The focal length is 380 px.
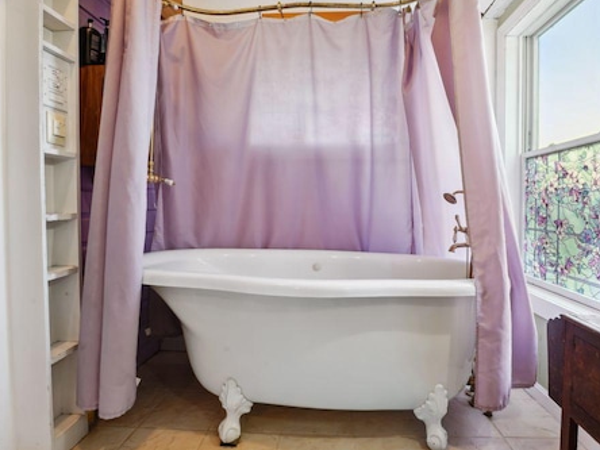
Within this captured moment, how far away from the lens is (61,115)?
4.69 feet

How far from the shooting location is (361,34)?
189 cm

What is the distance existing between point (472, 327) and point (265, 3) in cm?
219

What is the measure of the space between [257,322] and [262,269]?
587mm

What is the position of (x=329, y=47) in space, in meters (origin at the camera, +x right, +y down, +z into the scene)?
(0.16, -0.92, 1.92)

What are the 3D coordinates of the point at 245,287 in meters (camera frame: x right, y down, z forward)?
(-0.18, 0.21, 1.30)

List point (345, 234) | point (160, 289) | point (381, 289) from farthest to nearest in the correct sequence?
point (345, 234) → point (160, 289) → point (381, 289)

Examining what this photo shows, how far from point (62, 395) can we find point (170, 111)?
1.38 meters

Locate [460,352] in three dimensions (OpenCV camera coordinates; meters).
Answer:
(0.58, 0.45, 1.34)

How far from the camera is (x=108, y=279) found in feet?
4.56

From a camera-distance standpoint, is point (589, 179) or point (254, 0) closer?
point (589, 179)

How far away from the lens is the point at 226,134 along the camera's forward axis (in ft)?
6.70

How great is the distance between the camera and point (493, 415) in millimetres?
1603

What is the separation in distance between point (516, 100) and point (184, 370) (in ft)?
7.76

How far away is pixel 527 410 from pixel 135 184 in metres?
1.88

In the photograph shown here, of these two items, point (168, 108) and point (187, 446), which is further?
point (168, 108)

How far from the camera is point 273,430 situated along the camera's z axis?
1.56 meters

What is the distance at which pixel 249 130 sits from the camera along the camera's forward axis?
201 centimetres

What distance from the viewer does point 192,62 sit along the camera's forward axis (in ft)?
6.66

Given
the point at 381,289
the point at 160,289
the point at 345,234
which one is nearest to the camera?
the point at 381,289

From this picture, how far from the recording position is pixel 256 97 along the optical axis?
78.5 inches

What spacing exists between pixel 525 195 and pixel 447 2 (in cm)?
112

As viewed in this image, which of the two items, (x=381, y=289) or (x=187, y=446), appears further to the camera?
(x=187, y=446)
